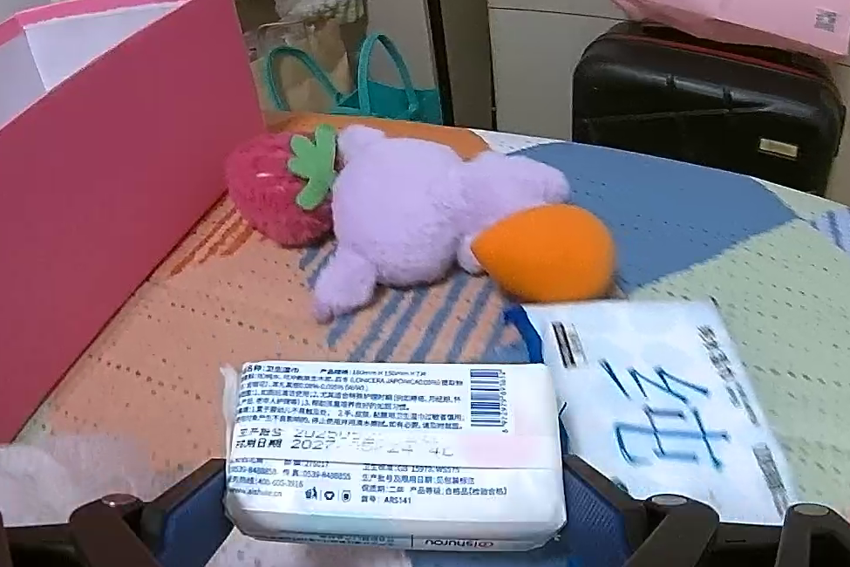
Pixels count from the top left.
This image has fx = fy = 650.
| approx. length of the smooth orange egg-shaped soft ball (mm) | 50 |
| width across the smooth orange egg-shaped soft ball (mm) | 34 |
| measured depth of the fluffy lilac plush toy (mm) | 255 |
| the pink box depth estimate (mm) | 241 |
